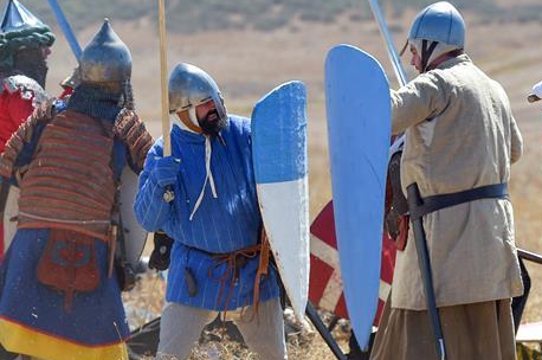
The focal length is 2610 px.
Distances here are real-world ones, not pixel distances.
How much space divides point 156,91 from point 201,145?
42006mm

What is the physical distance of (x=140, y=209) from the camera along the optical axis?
9174 mm

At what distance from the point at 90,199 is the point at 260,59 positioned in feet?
166

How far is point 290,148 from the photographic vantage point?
9.04 meters

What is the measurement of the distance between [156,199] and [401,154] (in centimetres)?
106

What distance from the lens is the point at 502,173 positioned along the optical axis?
945cm

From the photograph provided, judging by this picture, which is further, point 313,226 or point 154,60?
point 154,60

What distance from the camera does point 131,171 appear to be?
1051cm

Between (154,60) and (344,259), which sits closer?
(344,259)

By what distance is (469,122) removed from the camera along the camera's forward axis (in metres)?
9.16

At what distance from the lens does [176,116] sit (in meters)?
9.22

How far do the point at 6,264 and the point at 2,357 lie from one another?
380mm

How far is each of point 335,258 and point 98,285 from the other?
1.14 meters

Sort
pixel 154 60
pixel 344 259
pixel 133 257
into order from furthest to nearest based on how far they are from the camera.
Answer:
pixel 154 60, pixel 133 257, pixel 344 259

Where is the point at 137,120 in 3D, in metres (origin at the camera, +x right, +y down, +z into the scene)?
(-0.53, -0.24, 10.42)

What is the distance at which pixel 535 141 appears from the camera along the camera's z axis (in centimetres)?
3478

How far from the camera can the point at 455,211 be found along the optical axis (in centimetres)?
928

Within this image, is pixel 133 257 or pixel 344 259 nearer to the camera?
pixel 344 259

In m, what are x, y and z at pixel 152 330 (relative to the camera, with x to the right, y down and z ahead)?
(-0.54, 0.68, 11.86)

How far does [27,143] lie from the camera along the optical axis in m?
10.4

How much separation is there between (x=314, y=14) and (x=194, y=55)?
9.97m

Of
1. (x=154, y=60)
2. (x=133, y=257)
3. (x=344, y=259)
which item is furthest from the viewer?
(x=154, y=60)

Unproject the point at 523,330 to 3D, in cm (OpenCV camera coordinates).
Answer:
(110, 65, 1140)
